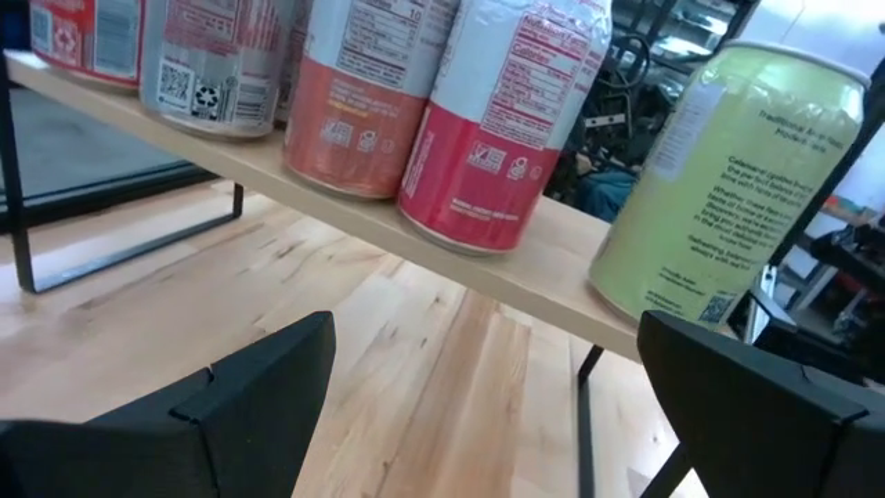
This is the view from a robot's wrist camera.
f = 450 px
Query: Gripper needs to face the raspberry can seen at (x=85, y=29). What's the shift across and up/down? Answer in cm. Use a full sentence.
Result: Depth aside, aligning with the raspberry can seen at (x=85, y=29) needs a move of 19.8 centimeters to the left and 8.6 centimeters up.
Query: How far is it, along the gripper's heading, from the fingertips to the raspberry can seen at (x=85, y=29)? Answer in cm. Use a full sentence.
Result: For the fingertips to be even with the raspberry can seen at (x=85, y=29), the arm must advance 15.8 centimeters.
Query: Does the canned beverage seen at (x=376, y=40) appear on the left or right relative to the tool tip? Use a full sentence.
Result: To line up with the canned beverage seen at (x=376, y=40), the gripper must shift left.
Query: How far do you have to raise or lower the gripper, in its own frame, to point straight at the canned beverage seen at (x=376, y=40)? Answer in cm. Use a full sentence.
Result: The gripper's vertical error to the canned beverage seen at (x=376, y=40), expressed in its own frame, is 7.6 centimeters up.
